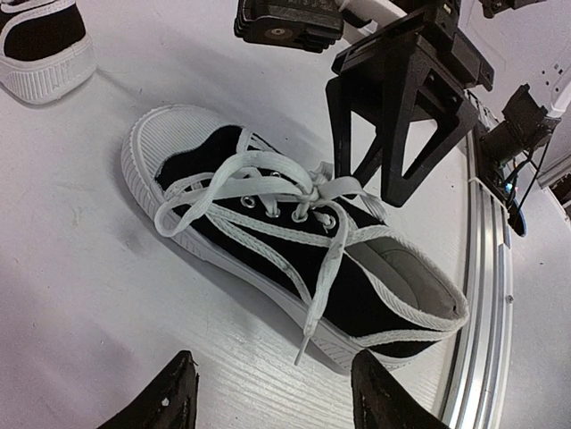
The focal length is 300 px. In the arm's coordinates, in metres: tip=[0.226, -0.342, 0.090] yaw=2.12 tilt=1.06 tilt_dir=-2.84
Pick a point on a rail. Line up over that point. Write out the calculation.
Rail: at (482, 296)
Where the gripper would land: (221, 368)
Offset right in the picture ≈ 0.276 m
Offset up in the picture ≈ 0.058 m
Picture right, in the arm's axes = (cos(yaw), sin(yaw)) = (cos(2.12), sin(2.12)) = (-0.522, 0.853)
Picture up, in the arm's axes = (-sin(yaw), cos(yaw)) = (-0.853, -0.522)
Move = offset right * picture right + offset up * picture up = 0.276 * (-0.522, 0.853) + 0.058 * (-0.853, -0.522) = (-0.194, 0.205) m
Goal = tip + move = (0.226, -0.342) + (-0.194, 0.205) = (0.032, -0.137) m
Distance to move = sqrt((-0.194)^2 + 0.205^2) = 0.282 m
Lined up before the move (within 0.02 m)? 0.282 >= 0.02, so no
